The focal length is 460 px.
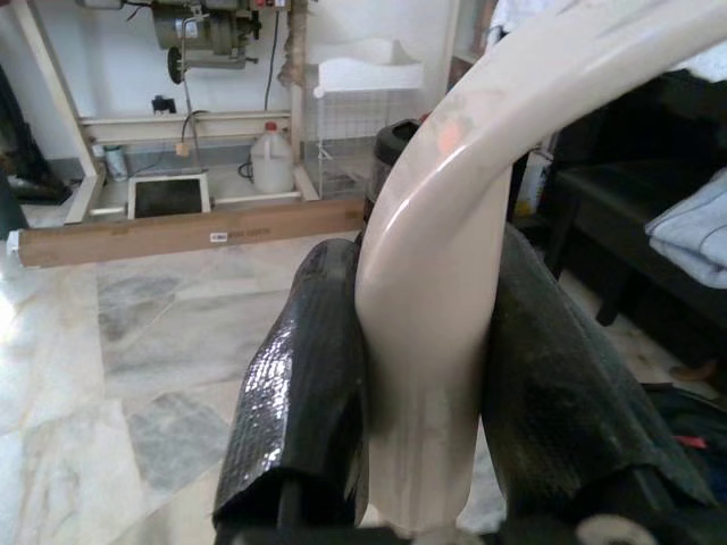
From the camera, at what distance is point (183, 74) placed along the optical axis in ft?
3.973

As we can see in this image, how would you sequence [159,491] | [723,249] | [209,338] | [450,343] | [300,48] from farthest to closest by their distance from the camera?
[300,48] → [209,338] → [159,491] → [723,249] → [450,343]

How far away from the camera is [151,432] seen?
866mm

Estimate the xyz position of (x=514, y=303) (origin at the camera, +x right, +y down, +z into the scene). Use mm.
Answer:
(22, 6, 67)

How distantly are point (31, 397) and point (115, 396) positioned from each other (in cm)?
16.2

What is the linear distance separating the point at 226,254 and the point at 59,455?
25.96 inches

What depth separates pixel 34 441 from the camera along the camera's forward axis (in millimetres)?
842

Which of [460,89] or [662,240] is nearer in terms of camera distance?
[460,89]

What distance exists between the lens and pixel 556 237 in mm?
943

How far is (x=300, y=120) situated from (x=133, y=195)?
611 millimetres

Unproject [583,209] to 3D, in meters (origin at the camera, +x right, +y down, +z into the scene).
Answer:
(0.418, -0.102, 0.867)

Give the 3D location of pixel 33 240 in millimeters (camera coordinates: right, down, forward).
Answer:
(-879, -61, 1223)

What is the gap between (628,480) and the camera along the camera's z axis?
7.3 centimetres

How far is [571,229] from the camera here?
911 millimetres

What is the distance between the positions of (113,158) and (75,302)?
71.0 centimetres

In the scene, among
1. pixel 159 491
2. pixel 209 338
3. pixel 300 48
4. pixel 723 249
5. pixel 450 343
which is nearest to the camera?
pixel 450 343

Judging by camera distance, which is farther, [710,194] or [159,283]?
[159,283]

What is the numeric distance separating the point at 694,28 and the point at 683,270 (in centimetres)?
76.9

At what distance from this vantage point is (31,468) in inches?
31.56

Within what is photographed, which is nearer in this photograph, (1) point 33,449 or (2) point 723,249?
(2) point 723,249

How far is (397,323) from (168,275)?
1.307 meters

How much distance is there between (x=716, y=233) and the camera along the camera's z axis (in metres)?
0.598

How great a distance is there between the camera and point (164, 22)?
1369 millimetres
